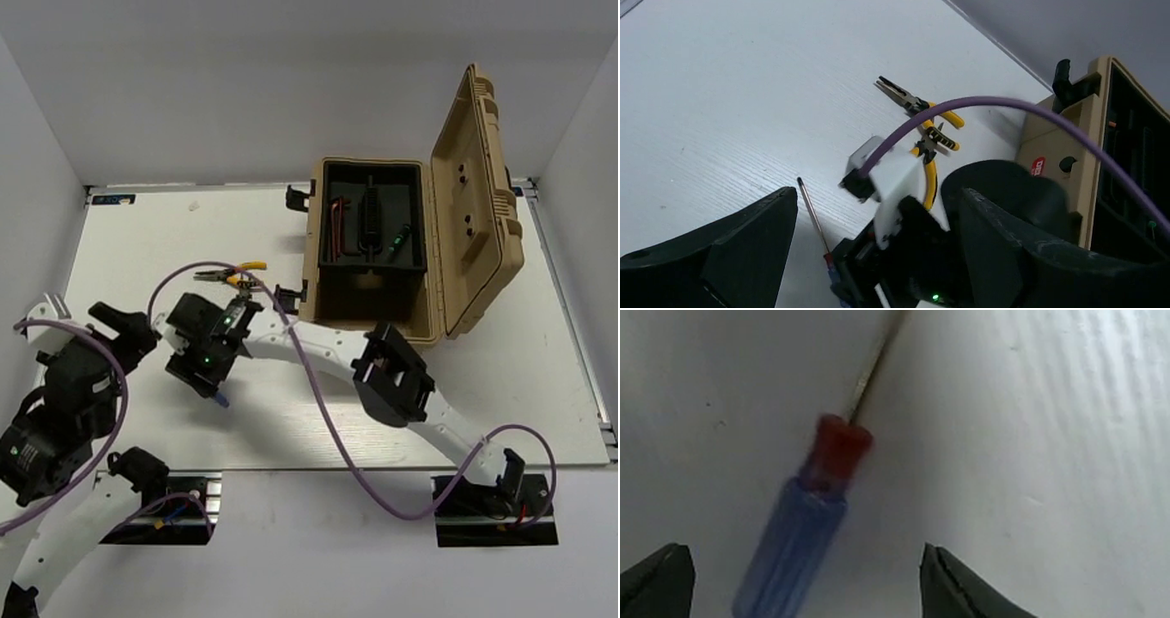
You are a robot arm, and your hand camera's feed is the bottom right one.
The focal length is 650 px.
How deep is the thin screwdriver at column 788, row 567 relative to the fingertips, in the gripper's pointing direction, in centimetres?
1.2 cm more.

